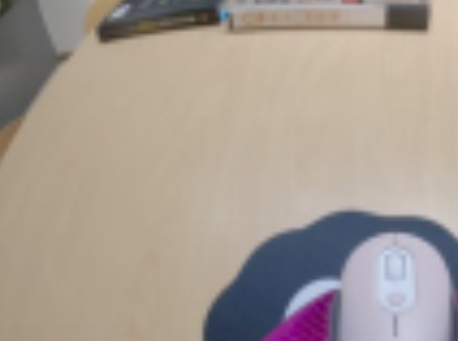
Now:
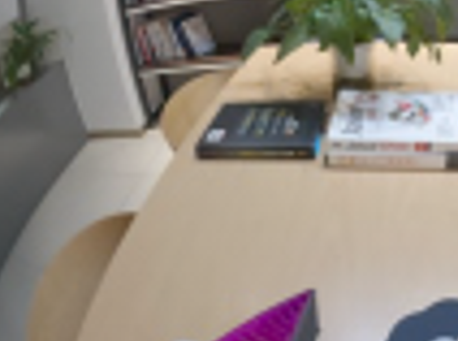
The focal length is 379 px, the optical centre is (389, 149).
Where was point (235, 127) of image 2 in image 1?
[141, 0]
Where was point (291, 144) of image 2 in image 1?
[193, 7]
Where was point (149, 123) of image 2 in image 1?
hidden
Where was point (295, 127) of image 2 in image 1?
out of view
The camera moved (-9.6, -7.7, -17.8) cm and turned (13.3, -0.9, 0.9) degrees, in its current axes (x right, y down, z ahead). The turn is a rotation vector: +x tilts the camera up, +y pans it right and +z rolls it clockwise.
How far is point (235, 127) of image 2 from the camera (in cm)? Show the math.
Same point in image 1: (141, 0)
Lens distortion: too large to triangulate
Depth ≈ 71.9 cm
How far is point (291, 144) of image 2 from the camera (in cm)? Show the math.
Same point in image 1: (193, 7)
Lens distortion: too large to triangulate
Depth ≈ 67.3 cm
